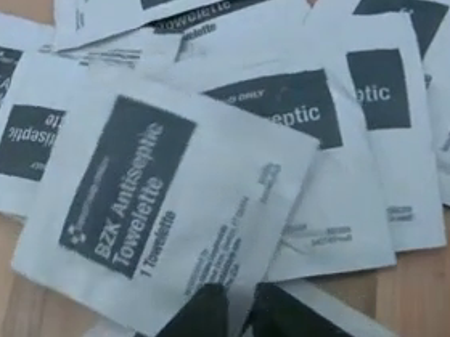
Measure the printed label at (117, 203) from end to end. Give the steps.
Physical size ≈ 4.0 cm
Endpoints: (95, 260), (156, 108)
Size in pixels = √((156 − 95)² + (260 − 108)²) = 164 px
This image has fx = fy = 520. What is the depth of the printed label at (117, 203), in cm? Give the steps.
Distance from the camera = focal length × physical size ÷ size in pixels = 520 × 4.0 ÷ 164 = 12.7 cm
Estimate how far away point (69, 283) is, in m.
0.125
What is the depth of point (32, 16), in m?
0.160
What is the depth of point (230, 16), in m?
0.137
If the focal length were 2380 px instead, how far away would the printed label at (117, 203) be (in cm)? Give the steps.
Distance from the camera = focal length × physical size ÷ size in pixels = 2380 × 4.0 ÷ 164 = 58.0 cm
